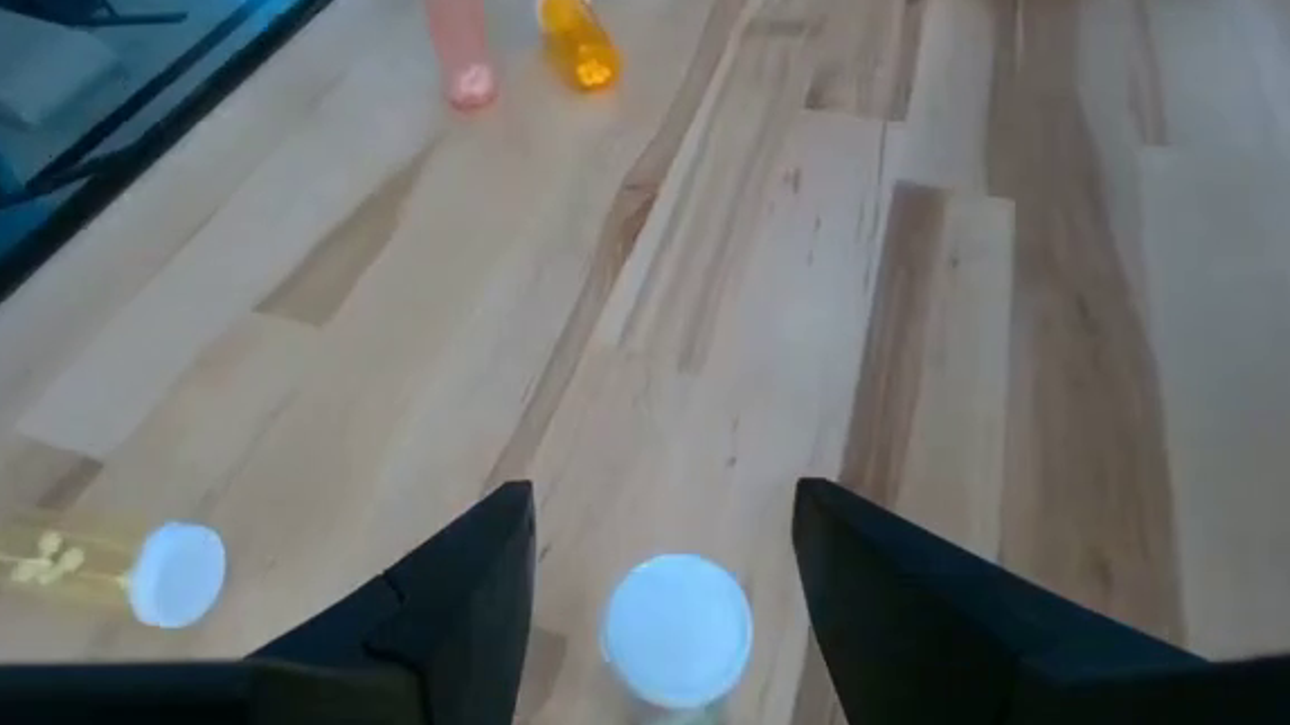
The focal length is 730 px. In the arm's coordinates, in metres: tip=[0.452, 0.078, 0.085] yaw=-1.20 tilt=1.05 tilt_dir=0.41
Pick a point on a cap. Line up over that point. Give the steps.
Cap: at (678, 611)
Spot straight below the gripper: (673, 591)
Gap right in the picture ≈ 0.001 m
Gap up in the picture ≈ -0.004 m
Picture right, in the arm's axes = (cos(yaw), sin(yaw)) = (cos(-1.20), sin(-1.20)) = (0.362, -0.932)
Picture up, in the arm's axes = (-sin(yaw), cos(yaw)) = (0.932, 0.362)
Move = gap right × picture right + gap up × picture up = 0.001 × (0.362, -0.932) + (-0.004) × (0.932, 0.362) = (-0.003, -0.002) m
Target = tip + move = (0.452, 0.078) + (-0.003, -0.002) = (0.449, 0.076) m
Length of the move = √((-0.003)² + (-0.002)²) = 0.004 m
Lined up to begin with (within 0.02 m)? 0.004 < 0.02, so yes
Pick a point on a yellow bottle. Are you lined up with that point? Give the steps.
Yellow bottle: at (579, 46)
Spot straight below the gripper: (673, 591)
Gap right in the picture ≈ -0.028 m
Gap up in the picture ≈ 0.283 m
Picture right, in the arm's axes = (cos(yaw), sin(yaw)) = (cos(-1.20), sin(-1.20)) = (0.362, -0.932)
Picture up, in the arm's axes = (-sin(yaw), cos(yaw)) = (0.932, 0.362)
Move = gap right × picture right + gap up × picture up = -0.028 × (0.362, -0.932) + 0.283 × (0.932, 0.362) = (0.254, 0.129) m
Target = tip + move = (0.452, 0.078) + (0.254, 0.129) = (0.706, 0.207) m
Length of the move = √(0.254² + 0.129²) = 0.285 m
Lined up (within 0.02 m)? 0.285 ≥ 0.02, so no
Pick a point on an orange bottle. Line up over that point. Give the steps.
Orange bottle: at (480, 77)
Spot straight below the gripper: (673, 591)
Gap right in the picture ≈ -0.072 m
Gap up in the picture ≈ 0.260 m
Picture right, in the arm's axes = (cos(yaw), sin(yaw)) = (cos(-1.20), sin(-1.20)) = (0.362, -0.932)
Picture up, in the arm's axes = (-sin(yaw), cos(yaw)) = (0.932, 0.362)
Move = gap right × picture right + gap up × picture up = -0.072 × (0.362, -0.932) + 0.260 × (0.932, 0.362) = (0.216, 0.161) m
Target = tip + move = (0.452, 0.078) + (0.216, 0.161) = (0.668, 0.239) m
Length of the move = √(0.216² + 0.161²) = 0.269 m
Lined up to begin with (within 0.02 m)? 0.269 ≥ 0.02, so no
